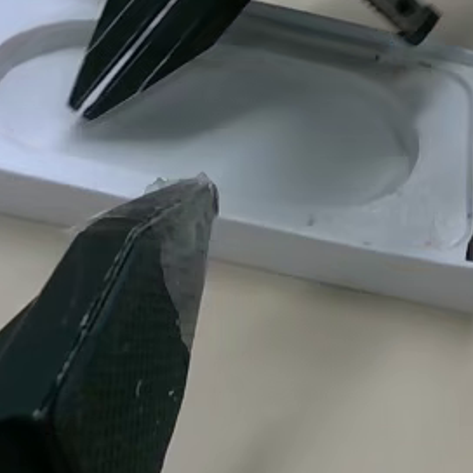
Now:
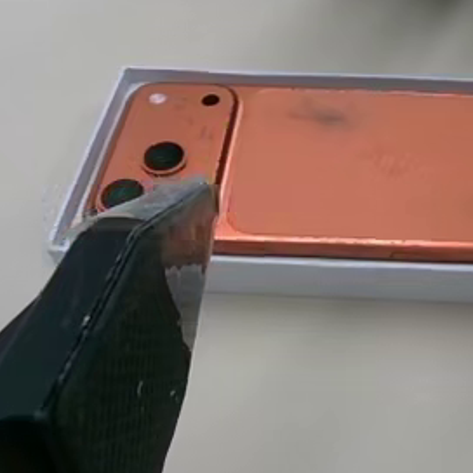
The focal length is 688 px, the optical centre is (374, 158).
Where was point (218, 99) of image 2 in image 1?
moved
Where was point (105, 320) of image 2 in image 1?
on the gripper
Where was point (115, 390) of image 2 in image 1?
on the gripper
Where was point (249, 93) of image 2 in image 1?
moved
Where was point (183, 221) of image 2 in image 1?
on the gripper
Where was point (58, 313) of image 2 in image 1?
on the gripper
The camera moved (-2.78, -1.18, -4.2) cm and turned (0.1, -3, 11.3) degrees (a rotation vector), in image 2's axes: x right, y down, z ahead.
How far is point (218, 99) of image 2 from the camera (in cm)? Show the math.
Match in image 1: it moved, so can't triangulate
Depth by eye ≈ 26.4 cm
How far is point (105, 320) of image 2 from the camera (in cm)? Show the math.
Match in image 1: it moves with the camera, so can't triangulate
Depth by eye ≈ 6.4 cm
